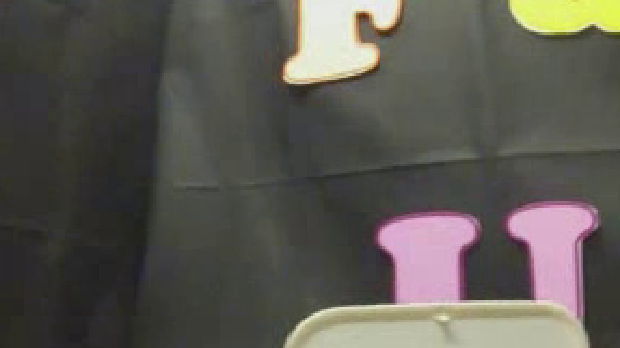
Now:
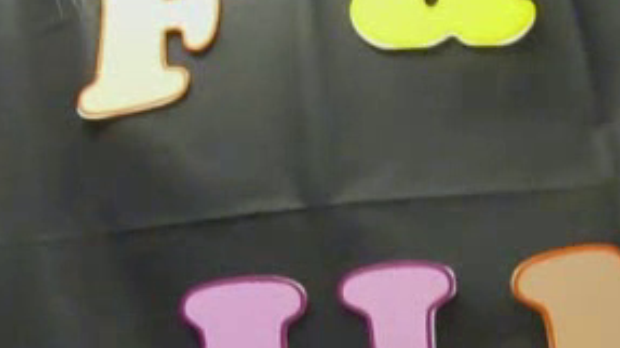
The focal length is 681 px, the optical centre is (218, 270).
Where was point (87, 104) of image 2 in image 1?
[292, 73]
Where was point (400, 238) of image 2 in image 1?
[553, 183]
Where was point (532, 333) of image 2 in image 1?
out of view
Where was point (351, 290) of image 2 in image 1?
[515, 224]
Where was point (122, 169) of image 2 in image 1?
[322, 126]
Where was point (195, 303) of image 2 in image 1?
[387, 234]
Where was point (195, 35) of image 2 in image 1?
[382, 18]
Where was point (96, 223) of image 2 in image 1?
[305, 170]
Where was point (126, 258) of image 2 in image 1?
[328, 197]
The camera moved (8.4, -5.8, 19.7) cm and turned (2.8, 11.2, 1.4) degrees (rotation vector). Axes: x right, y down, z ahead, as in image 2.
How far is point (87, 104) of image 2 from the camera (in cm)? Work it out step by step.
In image 1: (292, 73)
Lens distortion: too large to triangulate
Depth by eye: about 92.2 cm
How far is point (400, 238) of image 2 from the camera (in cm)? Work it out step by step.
In image 1: (553, 183)
Lens distortion: too large to triangulate
Depth by eye: about 72.2 cm
